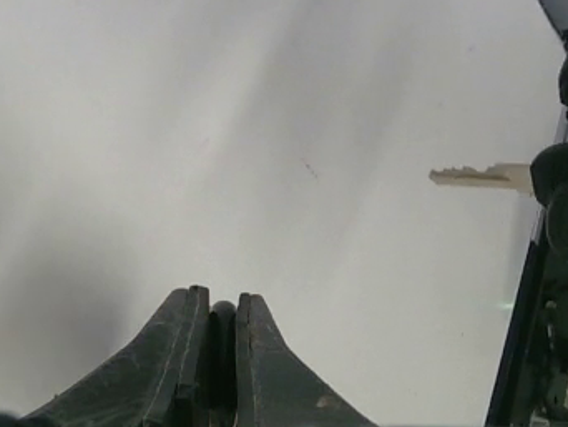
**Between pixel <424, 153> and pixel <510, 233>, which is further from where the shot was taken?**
pixel <510, 233>

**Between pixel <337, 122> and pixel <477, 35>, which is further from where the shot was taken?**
pixel <477, 35>

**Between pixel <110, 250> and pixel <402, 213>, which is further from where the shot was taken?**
pixel <402, 213>

